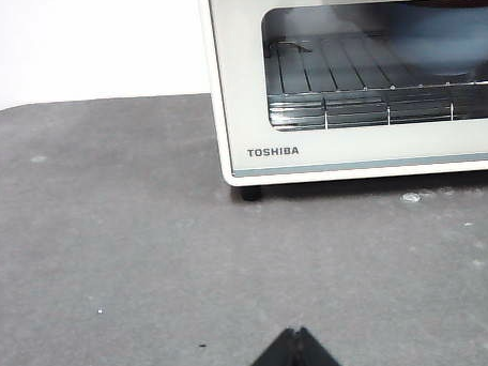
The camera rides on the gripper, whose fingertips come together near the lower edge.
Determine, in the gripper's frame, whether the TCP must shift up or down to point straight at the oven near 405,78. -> up
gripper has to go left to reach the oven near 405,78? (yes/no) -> no
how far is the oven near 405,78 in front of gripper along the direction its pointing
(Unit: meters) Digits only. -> 0.285
